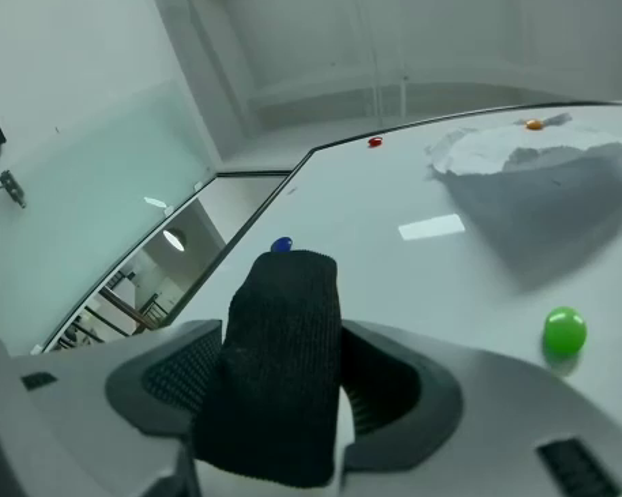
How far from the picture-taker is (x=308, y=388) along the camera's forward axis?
9.4 cm

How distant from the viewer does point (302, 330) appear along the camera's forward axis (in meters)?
0.106

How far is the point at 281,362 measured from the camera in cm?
9.8

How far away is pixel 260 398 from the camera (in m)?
0.089

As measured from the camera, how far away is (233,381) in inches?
3.61

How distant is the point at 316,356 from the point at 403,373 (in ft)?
0.151

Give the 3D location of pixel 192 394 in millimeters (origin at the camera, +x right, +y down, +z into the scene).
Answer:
(-52, 70, 77)

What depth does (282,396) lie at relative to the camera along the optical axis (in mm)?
90

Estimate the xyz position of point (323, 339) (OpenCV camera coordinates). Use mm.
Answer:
(7, 48, 107)

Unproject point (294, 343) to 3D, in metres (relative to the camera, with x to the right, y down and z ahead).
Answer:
(-0.008, 0.049, 0.103)

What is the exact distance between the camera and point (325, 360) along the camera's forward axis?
10.4 cm

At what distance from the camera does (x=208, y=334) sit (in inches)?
3.68

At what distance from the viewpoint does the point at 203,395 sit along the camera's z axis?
8.6cm
